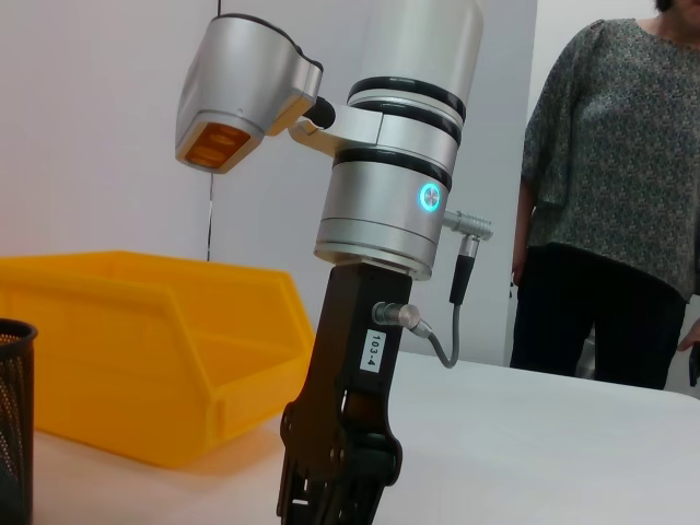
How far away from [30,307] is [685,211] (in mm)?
1053

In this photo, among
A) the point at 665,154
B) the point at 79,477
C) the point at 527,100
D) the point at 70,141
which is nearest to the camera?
the point at 79,477

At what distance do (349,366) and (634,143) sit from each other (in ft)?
3.29

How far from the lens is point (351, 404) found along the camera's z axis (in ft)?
0.97

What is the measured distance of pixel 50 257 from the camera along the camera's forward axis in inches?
20.99

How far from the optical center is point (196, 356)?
402 mm

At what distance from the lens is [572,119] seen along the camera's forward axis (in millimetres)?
1198

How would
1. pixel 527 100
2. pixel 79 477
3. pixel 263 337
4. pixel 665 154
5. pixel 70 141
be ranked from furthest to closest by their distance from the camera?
pixel 665 154, pixel 527 100, pixel 70 141, pixel 263 337, pixel 79 477

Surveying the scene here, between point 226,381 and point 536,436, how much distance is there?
0.25 metres

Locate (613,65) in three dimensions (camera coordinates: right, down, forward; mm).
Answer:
(459, -341, 1144)

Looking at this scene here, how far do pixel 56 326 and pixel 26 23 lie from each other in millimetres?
294

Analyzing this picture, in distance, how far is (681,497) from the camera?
1.461ft

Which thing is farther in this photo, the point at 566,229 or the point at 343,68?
the point at 566,229

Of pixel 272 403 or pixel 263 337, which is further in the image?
pixel 263 337

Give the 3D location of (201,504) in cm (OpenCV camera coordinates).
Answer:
(-8.3, 14.1, 39.4)

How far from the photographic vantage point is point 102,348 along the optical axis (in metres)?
0.44

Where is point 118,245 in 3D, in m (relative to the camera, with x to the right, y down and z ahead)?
(-0.242, -0.021, 0.725)

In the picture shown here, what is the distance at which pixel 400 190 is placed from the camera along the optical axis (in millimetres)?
291

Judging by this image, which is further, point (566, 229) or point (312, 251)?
point (566, 229)

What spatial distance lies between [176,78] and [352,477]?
2.075 feet

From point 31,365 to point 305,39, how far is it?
1.998 ft

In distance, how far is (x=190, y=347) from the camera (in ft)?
1.31

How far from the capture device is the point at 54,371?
1.524 feet
